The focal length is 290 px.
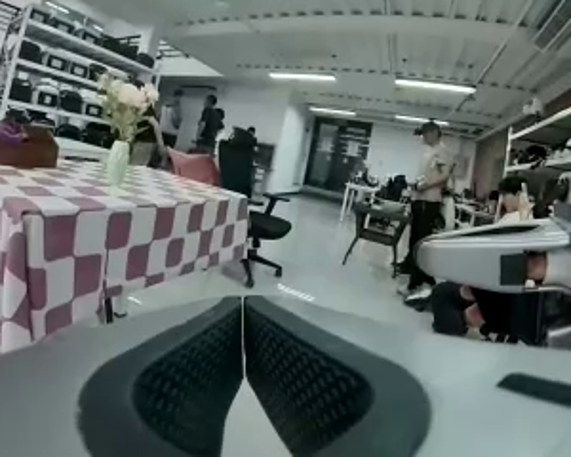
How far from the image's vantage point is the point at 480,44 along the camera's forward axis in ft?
9.72

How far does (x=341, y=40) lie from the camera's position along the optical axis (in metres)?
3.64

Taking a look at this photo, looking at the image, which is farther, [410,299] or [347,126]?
[347,126]

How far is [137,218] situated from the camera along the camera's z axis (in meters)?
0.59

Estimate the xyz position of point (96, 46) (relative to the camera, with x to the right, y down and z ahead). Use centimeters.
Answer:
(-216.6, -202.4, 240.0)

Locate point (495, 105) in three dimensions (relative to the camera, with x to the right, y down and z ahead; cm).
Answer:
(413.3, -209.8, 467.9)

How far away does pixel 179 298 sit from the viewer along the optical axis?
1721mm

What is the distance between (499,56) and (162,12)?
4952mm

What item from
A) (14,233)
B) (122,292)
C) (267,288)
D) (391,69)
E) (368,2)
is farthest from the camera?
(391,69)

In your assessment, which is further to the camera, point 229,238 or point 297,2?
point 297,2

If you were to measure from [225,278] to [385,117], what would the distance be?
465.0 centimetres

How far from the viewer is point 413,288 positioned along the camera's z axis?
2509mm

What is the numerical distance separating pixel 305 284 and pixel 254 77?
403.5 cm

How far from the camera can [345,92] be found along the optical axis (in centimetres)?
507.6

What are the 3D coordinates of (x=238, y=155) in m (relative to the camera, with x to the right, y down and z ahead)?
(-0.373, -0.588, 2.248)

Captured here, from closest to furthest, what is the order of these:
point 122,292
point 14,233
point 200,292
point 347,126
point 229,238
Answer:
point 14,233
point 122,292
point 229,238
point 200,292
point 347,126

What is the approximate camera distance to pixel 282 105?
4724 millimetres

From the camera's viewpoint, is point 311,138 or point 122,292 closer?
point 122,292

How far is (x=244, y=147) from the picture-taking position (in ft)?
7.48

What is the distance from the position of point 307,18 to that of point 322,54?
131.3cm

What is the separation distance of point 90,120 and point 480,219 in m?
6.41

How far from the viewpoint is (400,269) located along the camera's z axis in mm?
3171

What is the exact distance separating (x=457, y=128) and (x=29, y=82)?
22.740 ft
